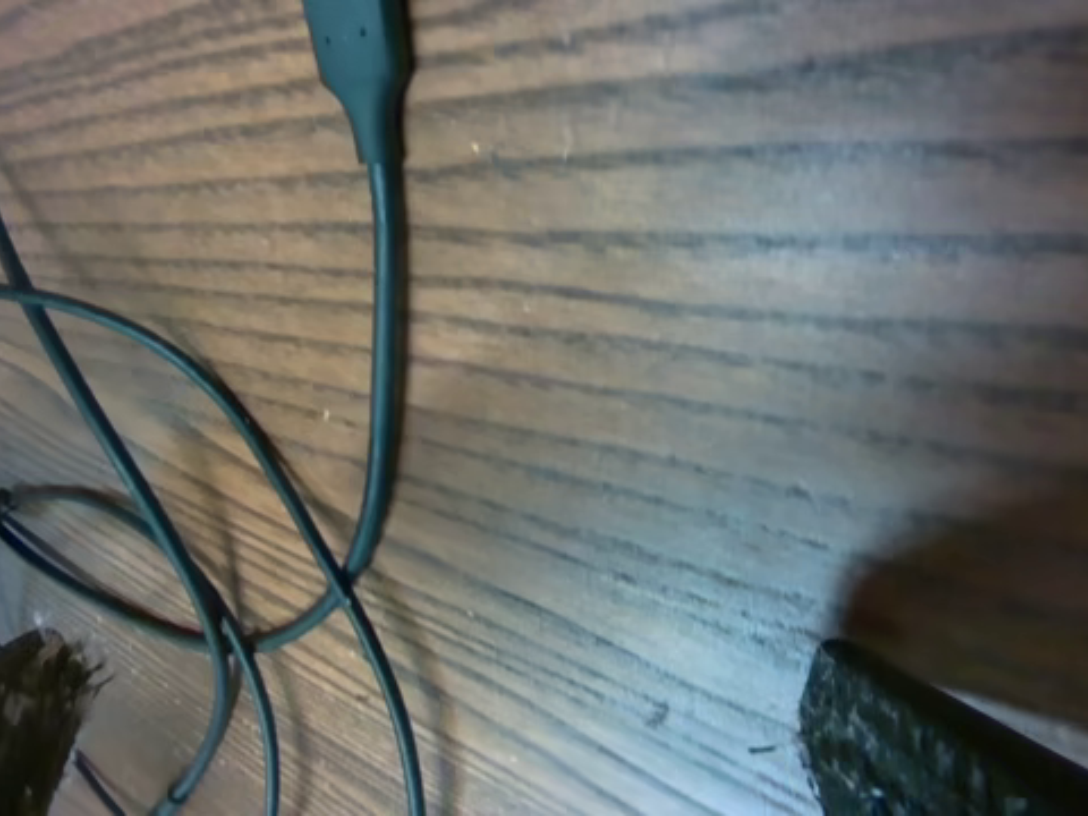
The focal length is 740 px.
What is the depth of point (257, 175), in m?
0.134
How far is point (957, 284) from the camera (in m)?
0.080
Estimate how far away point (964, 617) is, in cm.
9.0
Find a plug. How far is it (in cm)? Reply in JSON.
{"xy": [363, 44], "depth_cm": 10.5}
